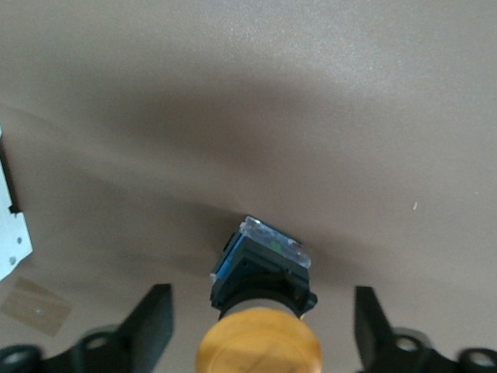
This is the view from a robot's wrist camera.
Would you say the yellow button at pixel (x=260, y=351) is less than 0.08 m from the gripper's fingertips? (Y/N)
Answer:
Y
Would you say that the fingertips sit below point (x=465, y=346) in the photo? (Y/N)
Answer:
N
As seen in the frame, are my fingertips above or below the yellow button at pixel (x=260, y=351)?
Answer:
above
